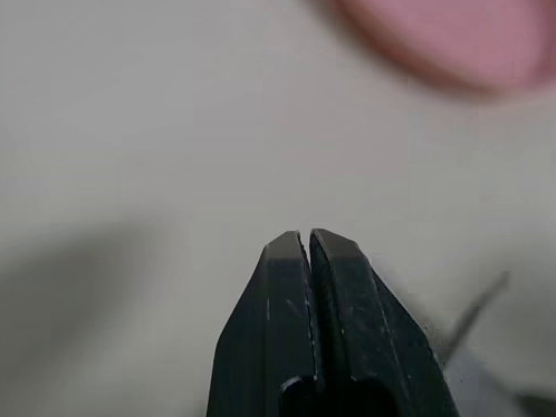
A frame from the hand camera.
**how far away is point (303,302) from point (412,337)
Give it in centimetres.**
1.7cm

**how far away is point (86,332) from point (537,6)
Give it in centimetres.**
35.5cm

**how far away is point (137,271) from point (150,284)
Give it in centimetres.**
0.6cm

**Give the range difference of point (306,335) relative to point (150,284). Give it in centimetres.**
-7.7cm

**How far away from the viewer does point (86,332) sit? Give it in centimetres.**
12.7cm

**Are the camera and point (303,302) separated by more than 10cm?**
nope

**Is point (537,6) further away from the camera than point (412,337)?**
yep

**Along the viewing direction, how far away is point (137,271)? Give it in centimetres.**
14.1cm

